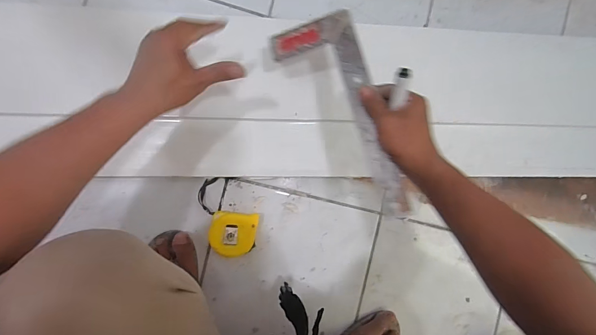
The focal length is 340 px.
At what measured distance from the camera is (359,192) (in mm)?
641

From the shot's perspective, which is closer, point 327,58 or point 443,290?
point 327,58

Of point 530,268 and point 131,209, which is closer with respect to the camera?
point 530,268

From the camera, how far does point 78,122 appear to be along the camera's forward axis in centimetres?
33.6

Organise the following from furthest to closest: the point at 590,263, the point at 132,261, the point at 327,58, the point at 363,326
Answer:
the point at 590,263 → the point at 363,326 → the point at 327,58 → the point at 132,261

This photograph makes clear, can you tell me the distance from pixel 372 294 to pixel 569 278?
0.393 metres

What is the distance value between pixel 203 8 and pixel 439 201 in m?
0.497

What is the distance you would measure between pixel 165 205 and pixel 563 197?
758mm

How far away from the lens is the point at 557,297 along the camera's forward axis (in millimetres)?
300

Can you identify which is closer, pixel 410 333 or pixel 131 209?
pixel 131 209

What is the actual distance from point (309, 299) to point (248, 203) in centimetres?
20.8

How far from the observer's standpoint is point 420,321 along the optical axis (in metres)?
0.671

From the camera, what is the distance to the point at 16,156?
0.294 metres

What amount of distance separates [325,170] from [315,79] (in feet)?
0.522

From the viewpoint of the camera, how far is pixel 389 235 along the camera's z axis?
0.654 metres

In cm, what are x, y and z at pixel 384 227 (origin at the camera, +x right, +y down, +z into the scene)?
(16.4, 11.4, 65.3)

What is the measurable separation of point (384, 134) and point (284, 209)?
26.9 centimetres

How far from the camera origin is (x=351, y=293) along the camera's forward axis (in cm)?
64.9

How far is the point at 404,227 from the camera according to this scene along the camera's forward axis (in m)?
0.658

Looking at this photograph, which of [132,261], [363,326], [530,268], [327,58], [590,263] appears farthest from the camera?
[590,263]

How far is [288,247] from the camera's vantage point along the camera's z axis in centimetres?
63.2

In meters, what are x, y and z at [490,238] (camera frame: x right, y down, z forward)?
(0.197, 0.072, 0.348)

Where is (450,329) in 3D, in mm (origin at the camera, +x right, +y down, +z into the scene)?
(303, 320, 681)
